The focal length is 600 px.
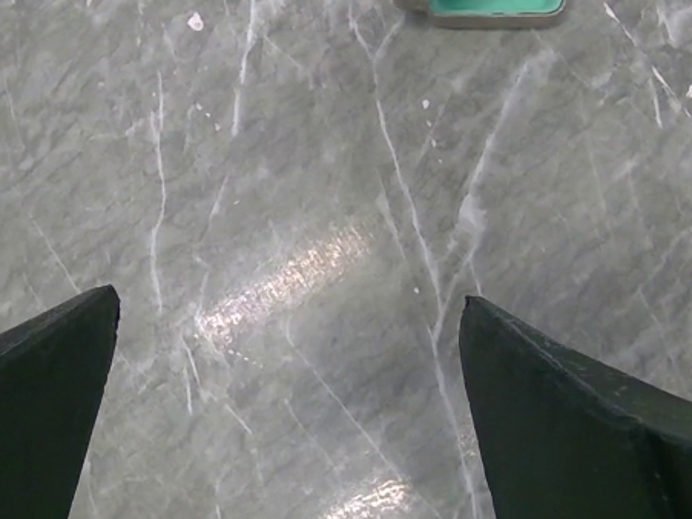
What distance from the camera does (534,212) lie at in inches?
11.88

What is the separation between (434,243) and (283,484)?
0.145m

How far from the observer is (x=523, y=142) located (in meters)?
0.304

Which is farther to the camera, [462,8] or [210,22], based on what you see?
[210,22]

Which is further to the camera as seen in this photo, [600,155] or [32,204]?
[32,204]

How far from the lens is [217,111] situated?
1.053ft

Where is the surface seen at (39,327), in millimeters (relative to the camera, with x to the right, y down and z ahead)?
(-59, 13, 111)

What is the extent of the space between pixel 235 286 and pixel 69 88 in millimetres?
151

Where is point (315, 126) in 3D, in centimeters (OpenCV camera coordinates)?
(-1.6, -7.0, 31.5)

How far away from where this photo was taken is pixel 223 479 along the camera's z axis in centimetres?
31.4

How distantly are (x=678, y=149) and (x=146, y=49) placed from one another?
28.2cm

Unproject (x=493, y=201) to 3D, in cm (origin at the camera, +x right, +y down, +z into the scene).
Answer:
(7.3, -2.9, 30.4)

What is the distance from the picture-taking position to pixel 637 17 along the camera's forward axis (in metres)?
0.300

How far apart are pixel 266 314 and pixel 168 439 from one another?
3.38 inches

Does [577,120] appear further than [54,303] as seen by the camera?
No

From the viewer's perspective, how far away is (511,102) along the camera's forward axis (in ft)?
1.000

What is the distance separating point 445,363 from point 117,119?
221mm

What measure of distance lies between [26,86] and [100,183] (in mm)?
76

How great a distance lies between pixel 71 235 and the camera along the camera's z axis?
1.075ft

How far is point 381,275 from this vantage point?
309mm

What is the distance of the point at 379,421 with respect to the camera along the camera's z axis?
306 millimetres
